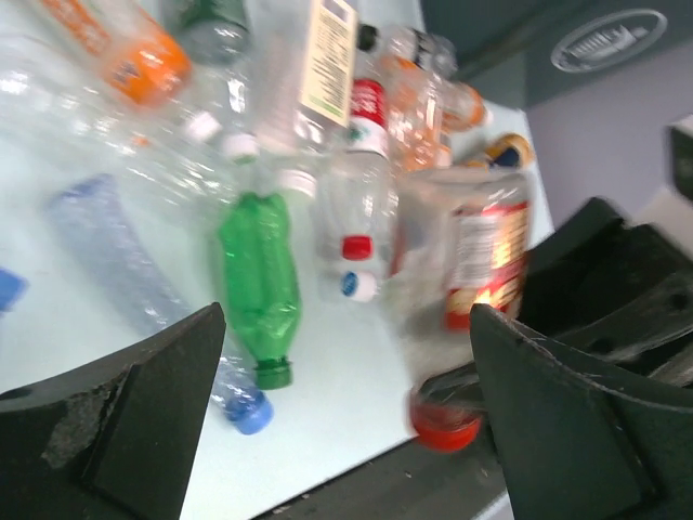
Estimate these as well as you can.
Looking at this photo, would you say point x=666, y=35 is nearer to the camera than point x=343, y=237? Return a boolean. False
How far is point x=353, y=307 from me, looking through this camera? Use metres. 0.453 meters
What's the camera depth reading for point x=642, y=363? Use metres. 0.177 meters
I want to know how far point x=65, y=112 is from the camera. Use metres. 0.270 meters
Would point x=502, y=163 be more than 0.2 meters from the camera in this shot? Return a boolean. True
